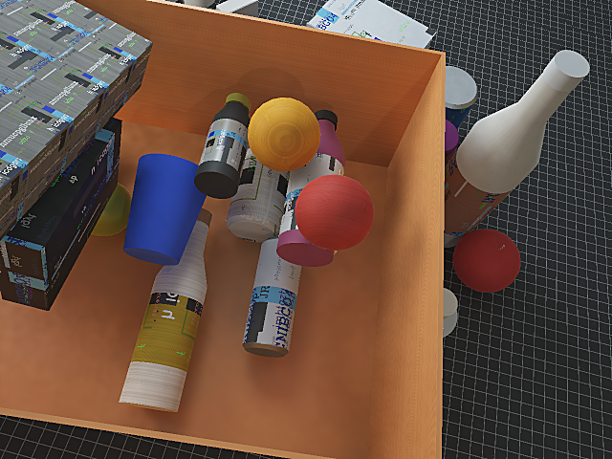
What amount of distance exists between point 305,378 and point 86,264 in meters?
0.300

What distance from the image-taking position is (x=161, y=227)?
0.491 metres

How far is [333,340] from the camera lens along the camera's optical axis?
0.572 meters

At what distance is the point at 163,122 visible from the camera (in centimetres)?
66.5

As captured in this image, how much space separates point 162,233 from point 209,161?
90mm

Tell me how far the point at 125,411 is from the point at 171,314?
12.1 centimetres

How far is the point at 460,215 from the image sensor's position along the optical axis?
22.17 inches

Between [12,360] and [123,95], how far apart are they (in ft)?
1.048

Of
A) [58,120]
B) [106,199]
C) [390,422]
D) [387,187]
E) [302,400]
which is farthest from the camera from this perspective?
[387,187]

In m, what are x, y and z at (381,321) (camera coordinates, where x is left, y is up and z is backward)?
(-0.090, -0.110, -0.564)

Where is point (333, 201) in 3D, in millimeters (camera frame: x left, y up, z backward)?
(-23, 24, -407)

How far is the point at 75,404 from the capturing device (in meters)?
0.513

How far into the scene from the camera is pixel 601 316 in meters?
0.625

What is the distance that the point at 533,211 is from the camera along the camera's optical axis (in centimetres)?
68.5

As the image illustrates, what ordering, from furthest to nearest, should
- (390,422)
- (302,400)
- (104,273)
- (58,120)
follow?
(104,273), (302,400), (390,422), (58,120)

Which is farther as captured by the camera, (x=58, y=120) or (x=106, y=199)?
(x=106, y=199)

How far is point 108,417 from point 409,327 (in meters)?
0.337

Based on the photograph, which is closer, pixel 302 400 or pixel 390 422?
pixel 390 422

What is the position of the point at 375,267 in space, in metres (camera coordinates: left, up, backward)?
(-0.091, -0.049, -0.619)

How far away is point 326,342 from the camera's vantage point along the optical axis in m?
0.570

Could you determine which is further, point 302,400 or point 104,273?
point 104,273

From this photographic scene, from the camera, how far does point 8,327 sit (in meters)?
0.540

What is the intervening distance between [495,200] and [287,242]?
9.46 inches
